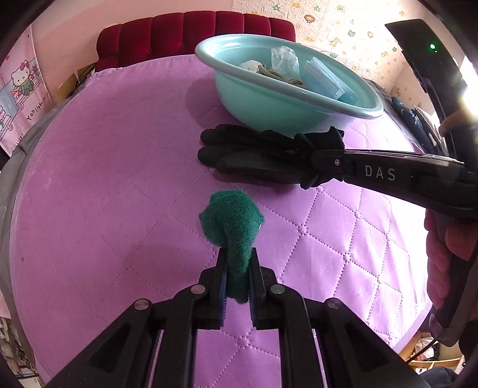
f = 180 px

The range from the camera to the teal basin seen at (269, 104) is 160 mm.
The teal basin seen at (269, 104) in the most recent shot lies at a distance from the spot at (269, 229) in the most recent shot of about 122 mm.
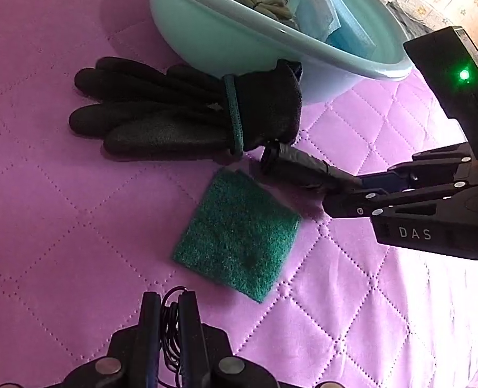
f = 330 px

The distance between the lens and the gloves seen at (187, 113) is 198 mm.
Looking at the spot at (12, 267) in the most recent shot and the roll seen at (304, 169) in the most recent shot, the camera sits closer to the spot at (12, 267) in the most recent shot.
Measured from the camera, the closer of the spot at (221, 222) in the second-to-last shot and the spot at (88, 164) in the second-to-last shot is the spot at (221, 222) in the second-to-last shot.
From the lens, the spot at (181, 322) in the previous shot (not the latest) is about 54 mm away.
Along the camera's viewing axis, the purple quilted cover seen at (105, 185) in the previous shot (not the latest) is 162 mm out.
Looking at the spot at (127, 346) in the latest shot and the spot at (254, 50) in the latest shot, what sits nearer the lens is the spot at (127, 346) in the latest shot.
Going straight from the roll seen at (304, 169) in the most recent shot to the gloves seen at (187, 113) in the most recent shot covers 84 mm.
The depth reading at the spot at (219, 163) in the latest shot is 226 mm.
